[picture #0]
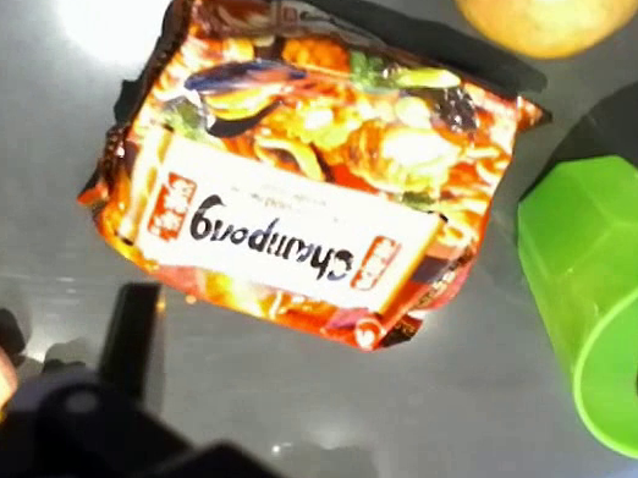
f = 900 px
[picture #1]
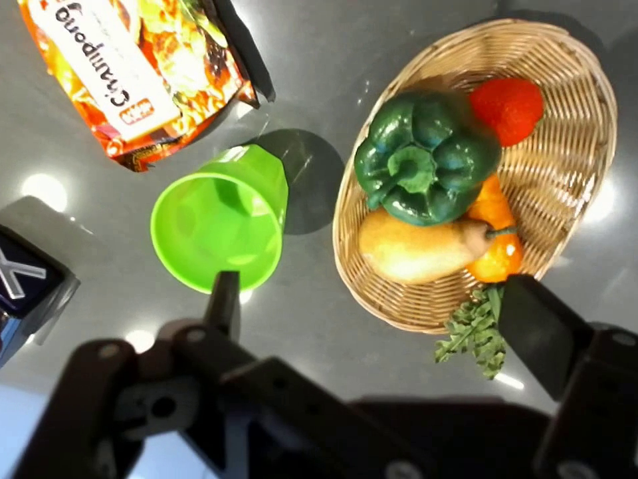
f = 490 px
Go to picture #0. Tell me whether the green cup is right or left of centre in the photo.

right

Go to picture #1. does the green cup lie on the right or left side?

left

